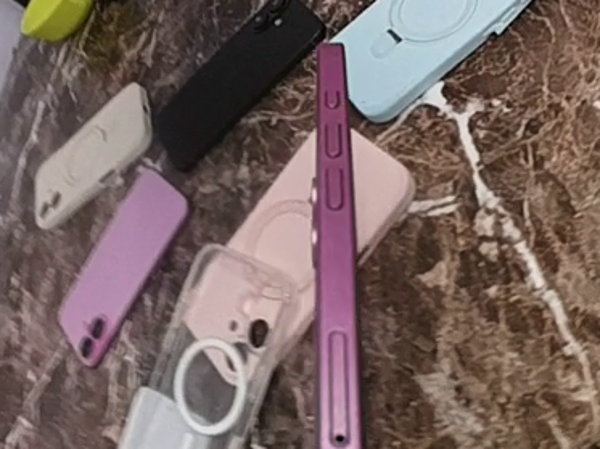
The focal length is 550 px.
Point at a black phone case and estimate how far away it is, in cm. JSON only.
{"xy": [283, 31], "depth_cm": 37.8}
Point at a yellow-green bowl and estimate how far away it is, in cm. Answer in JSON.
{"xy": [58, 10], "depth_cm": 54.4}
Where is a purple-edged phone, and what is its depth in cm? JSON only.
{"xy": [143, 224], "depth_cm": 37.9}
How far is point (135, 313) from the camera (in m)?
0.362
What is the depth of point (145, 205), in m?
0.386
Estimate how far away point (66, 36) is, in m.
0.589
